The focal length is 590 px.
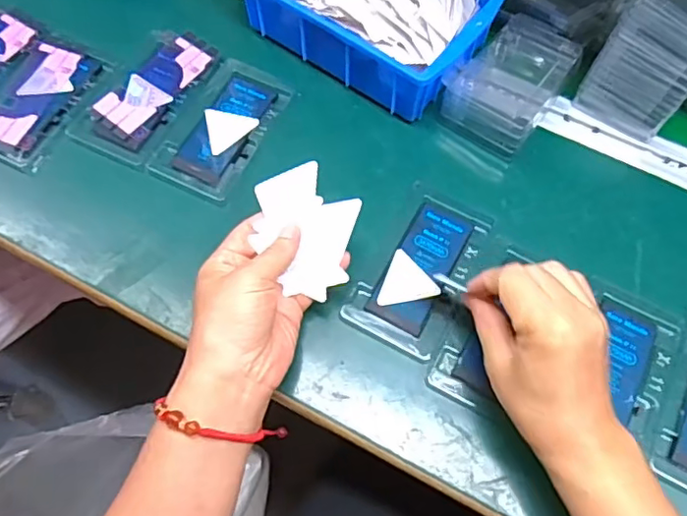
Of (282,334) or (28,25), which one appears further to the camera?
(28,25)

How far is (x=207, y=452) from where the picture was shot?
350mm

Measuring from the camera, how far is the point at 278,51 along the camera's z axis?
0.527 metres

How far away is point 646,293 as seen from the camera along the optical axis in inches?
17.21

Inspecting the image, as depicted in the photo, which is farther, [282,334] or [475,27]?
[475,27]

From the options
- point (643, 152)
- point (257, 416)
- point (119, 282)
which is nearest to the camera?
point (257, 416)

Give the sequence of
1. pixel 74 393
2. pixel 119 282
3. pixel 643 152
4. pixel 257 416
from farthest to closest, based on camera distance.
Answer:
pixel 74 393, pixel 643 152, pixel 119 282, pixel 257 416

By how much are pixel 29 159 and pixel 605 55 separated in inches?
18.61

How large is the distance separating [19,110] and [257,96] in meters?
0.194

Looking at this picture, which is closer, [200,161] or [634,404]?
[634,404]

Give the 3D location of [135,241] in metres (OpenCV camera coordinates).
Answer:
(-0.156, -0.013, 0.456)

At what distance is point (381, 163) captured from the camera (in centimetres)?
48.6

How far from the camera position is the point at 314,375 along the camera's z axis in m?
0.420

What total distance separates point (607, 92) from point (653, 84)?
0.122 ft

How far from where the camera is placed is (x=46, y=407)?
1118 mm

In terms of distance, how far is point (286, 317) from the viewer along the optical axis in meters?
0.402

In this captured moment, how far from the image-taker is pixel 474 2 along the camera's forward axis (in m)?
0.493

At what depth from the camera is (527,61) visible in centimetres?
51.2

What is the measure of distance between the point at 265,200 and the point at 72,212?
16.7 centimetres

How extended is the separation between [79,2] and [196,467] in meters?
0.440

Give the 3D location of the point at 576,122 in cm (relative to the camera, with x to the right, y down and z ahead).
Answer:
(20.7, -12.1, 50.9)

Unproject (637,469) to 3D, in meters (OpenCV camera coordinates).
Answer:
(0.165, 0.118, 0.331)

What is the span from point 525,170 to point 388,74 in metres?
0.138
